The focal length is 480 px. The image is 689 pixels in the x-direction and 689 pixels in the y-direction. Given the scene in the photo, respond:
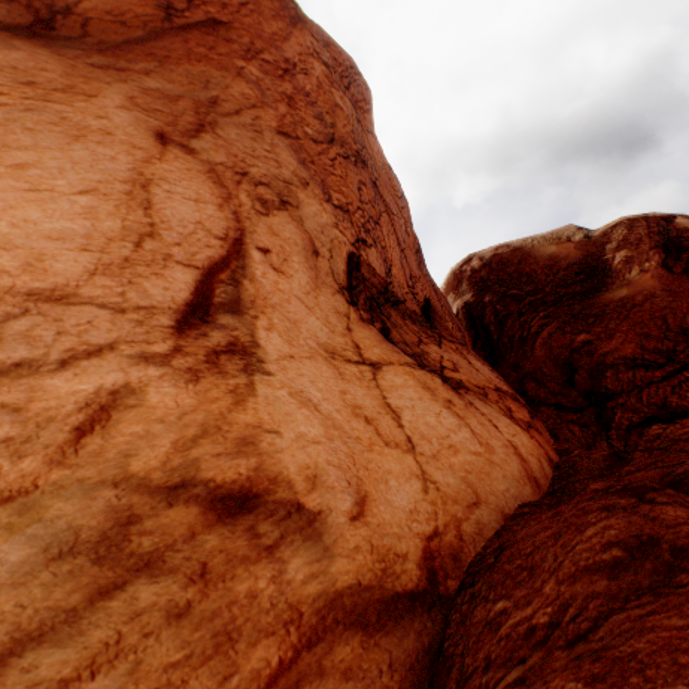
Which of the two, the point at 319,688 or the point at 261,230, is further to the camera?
the point at 261,230

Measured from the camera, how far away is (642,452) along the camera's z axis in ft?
19.3

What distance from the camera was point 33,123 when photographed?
680cm

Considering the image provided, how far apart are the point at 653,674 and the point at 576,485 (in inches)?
166

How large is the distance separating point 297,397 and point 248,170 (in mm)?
4282

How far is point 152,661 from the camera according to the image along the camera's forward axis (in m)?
4.00

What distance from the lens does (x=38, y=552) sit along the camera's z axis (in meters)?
4.44

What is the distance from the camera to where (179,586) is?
4.44 metres

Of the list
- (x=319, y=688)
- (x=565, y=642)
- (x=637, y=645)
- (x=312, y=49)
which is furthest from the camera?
(x=312, y=49)

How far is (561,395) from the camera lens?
56.0ft

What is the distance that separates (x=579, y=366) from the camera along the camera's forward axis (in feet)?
55.4

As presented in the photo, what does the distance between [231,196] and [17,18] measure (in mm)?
5435

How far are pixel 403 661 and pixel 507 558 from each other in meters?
1.50

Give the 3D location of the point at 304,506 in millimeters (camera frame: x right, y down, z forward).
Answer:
(-405, 1732, 5084)

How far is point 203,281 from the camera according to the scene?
21.2 ft

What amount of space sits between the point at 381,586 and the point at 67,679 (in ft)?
9.11

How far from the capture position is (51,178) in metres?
6.21

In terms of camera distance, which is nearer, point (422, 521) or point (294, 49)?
point (422, 521)

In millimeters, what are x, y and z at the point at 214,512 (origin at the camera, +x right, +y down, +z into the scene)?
(-1293, 1693, 4861)

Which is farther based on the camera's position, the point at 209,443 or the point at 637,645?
the point at 209,443

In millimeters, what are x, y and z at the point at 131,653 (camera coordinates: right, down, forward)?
(-1732, 2552, 3993)

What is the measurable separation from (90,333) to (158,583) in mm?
2683

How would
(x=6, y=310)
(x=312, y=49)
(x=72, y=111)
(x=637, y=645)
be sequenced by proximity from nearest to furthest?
(x=637, y=645), (x=6, y=310), (x=72, y=111), (x=312, y=49)
